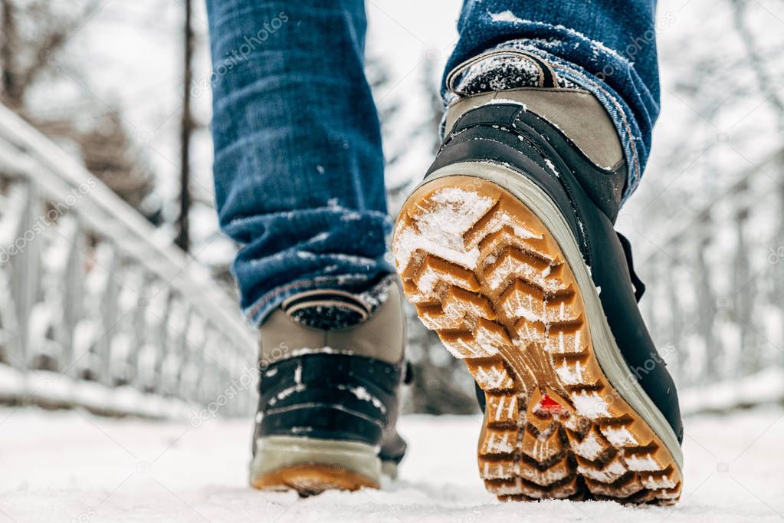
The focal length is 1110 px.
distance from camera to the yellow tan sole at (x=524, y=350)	698 mm
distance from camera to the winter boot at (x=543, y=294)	676 mm
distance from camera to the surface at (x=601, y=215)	730 mm
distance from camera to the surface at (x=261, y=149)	872 mm
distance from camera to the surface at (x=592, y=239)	711 mm
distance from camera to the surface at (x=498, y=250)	673 mm
